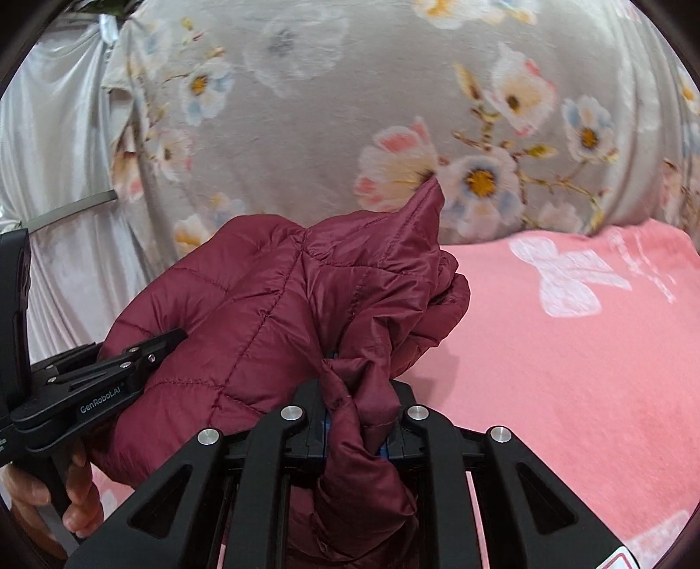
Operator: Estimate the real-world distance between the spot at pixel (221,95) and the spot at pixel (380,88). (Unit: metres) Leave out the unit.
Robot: 0.342
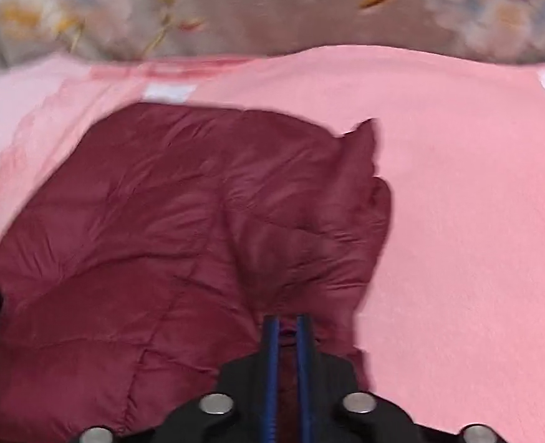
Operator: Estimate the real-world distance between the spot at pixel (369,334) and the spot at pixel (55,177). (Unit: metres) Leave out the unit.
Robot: 0.247
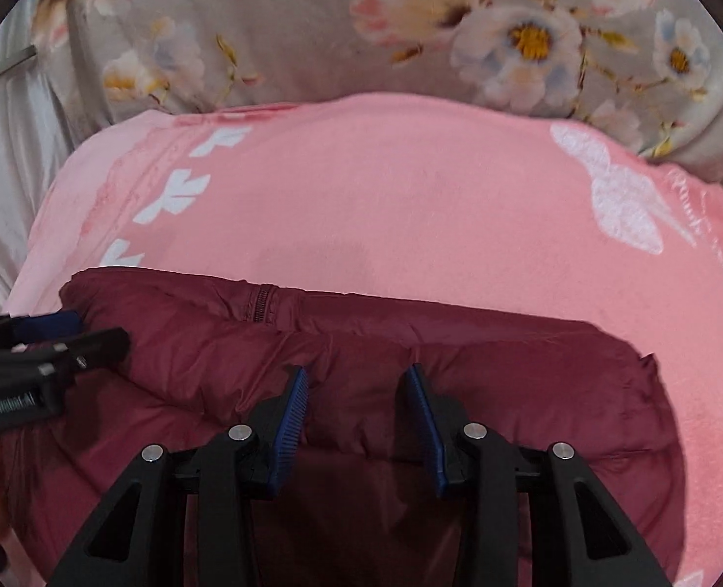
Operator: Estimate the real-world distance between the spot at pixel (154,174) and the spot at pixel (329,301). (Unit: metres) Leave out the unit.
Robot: 0.425
